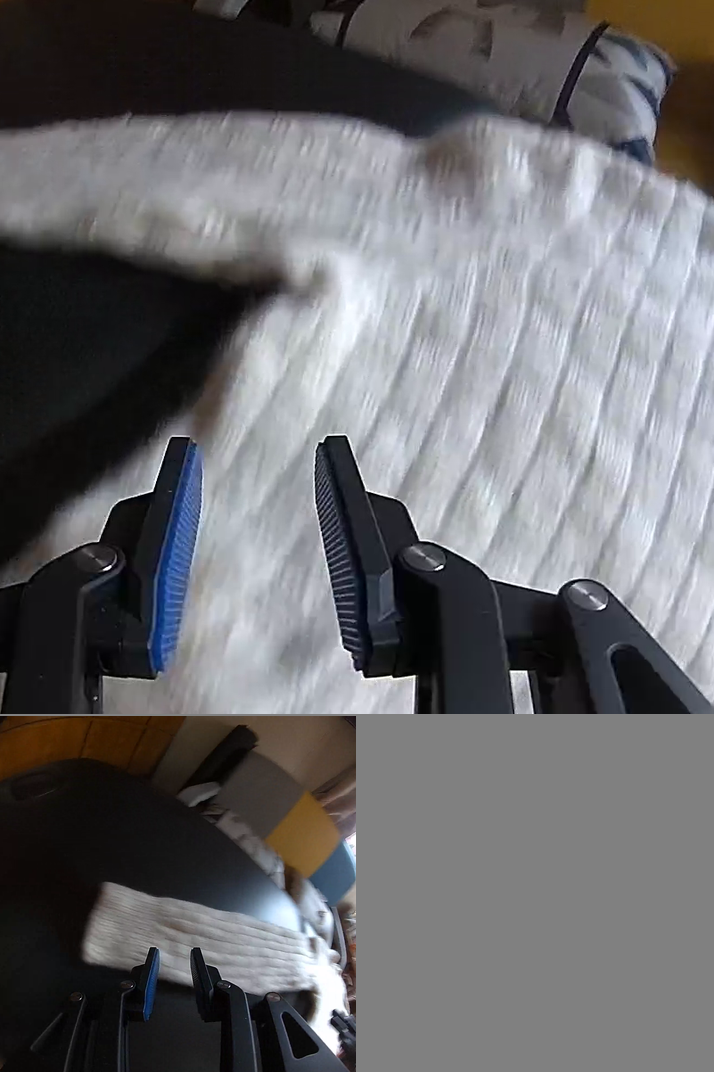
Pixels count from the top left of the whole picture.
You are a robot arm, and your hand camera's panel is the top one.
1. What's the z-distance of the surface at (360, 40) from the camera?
Roughly 66.9 centimeters
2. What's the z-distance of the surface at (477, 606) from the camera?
Roughly 6.9 centimeters
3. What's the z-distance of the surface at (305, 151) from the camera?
Roughly 26.4 centimeters
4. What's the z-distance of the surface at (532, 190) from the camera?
Roughly 24.8 centimeters
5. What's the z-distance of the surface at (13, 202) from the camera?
Roughly 25.8 centimeters
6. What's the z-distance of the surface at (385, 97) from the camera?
Roughly 34.8 centimeters
